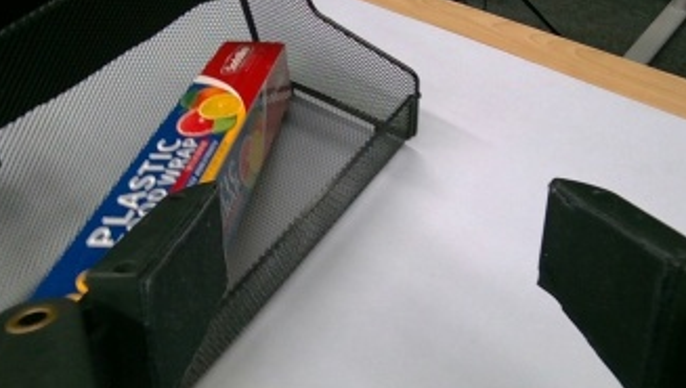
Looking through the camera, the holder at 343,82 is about 37.1 cm away.
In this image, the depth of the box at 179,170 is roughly 25.1 cm.
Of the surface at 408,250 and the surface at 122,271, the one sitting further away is the surface at 408,250.
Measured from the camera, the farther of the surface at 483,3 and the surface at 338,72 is the surface at 483,3.
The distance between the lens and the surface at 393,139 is 34.0 cm.
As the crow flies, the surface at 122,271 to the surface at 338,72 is 32.0 cm.
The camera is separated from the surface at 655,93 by 40.1 cm.
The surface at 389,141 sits 33.6 cm from the camera.
